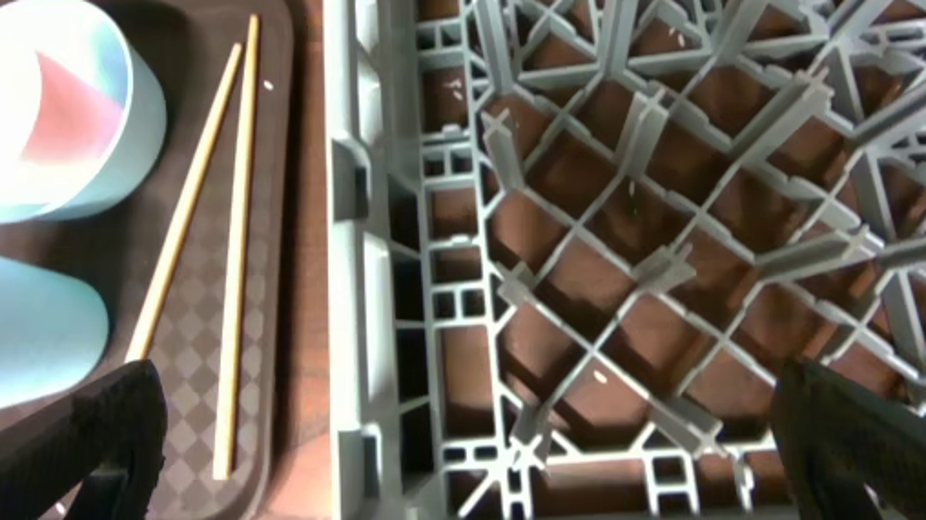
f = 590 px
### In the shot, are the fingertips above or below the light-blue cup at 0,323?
The fingertips appear below the light-blue cup at 0,323 in the shot.

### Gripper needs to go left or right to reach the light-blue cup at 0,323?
Easy: left.

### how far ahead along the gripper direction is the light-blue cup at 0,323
Roughly 4.7 inches ahead of the tips.

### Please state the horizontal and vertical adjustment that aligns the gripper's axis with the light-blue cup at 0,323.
Move 7.5 inches left and 3.0 inches down.

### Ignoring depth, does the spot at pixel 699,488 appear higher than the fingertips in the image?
No.

